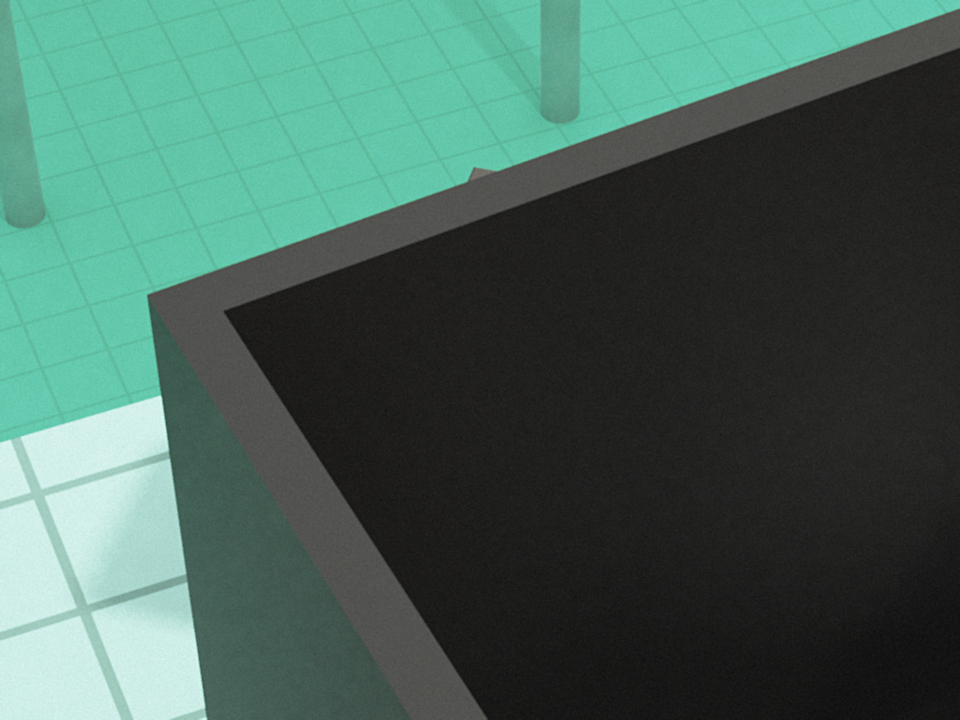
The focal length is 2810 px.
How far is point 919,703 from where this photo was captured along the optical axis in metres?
0.706

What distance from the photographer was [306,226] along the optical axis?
74.82 inches

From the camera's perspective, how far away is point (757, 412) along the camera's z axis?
59.5 centimetres

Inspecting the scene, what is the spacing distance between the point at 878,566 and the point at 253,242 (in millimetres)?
1265

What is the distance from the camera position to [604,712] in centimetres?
64.1

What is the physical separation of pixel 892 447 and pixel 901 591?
55mm

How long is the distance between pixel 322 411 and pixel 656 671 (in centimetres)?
14.4

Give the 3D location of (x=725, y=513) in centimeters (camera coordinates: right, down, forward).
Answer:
(5.4, 3.3, 61.3)

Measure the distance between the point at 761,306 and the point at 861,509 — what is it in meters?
0.084

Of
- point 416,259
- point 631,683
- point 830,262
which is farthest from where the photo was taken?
point 631,683

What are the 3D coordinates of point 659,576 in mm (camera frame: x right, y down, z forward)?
(39, 47, 617)

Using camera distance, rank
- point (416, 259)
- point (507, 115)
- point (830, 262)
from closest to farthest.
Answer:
point (416, 259)
point (830, 262)
point (507, 115)

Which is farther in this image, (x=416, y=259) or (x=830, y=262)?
(x=830, y=262)

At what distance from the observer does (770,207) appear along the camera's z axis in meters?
0.553

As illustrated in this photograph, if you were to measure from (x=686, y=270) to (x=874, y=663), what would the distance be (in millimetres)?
168

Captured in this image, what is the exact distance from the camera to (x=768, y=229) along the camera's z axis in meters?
0.557

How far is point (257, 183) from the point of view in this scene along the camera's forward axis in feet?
6.339

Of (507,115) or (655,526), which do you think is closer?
(655,526)

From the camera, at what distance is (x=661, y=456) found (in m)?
0.589

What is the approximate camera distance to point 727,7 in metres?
2.061

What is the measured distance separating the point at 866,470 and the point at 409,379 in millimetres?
138

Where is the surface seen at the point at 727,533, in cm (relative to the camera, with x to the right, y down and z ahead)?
(5.4, 3.8, 61.8)

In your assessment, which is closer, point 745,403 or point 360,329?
point 360,329
